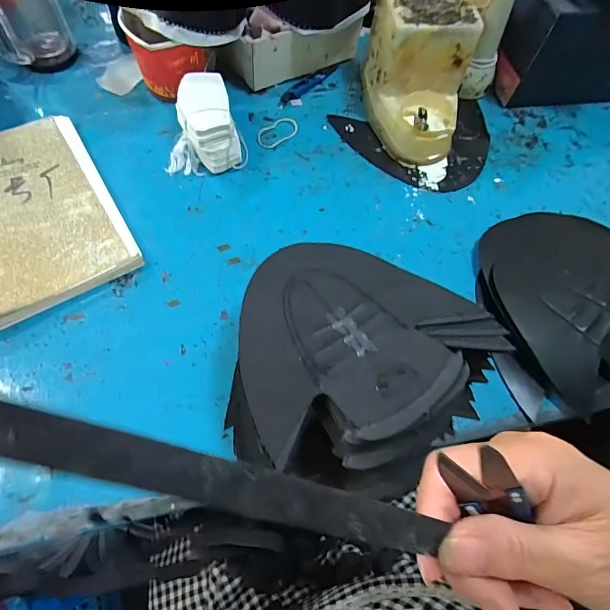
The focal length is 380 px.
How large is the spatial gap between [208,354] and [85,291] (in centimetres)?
14.6

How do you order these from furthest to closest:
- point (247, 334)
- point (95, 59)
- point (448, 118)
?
point (95, 59) → point (448, 118) → point (247, 334)

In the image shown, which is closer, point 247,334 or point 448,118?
point 247,334

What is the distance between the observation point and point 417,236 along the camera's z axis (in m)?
0.445

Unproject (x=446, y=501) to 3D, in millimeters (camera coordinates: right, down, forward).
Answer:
(54, 76, 148)

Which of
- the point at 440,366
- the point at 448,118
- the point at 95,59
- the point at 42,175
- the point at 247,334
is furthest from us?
the point at 95,59

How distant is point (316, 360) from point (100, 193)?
0.324 m

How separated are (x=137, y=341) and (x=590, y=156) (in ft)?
1.977

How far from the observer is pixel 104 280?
0.382 metres

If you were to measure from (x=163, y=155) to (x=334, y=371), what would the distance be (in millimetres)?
362

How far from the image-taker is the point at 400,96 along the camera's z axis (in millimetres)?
486

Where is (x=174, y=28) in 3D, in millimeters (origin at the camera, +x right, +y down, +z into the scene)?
(-149, -312, 436)

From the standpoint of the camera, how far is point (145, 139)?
484mm

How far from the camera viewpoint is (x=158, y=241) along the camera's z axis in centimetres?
40.9

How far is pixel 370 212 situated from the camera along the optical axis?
454 millimetres

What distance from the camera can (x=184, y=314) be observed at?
1.230 feet

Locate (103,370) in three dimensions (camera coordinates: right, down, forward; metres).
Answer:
(-0.189, 0.061, 0.341)

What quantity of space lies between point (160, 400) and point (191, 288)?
118mm

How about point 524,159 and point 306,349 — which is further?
point 524,159

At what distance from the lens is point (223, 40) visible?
0.483 m

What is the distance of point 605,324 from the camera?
0.373 m

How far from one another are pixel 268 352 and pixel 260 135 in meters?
0.332

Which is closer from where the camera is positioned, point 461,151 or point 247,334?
point 247,334
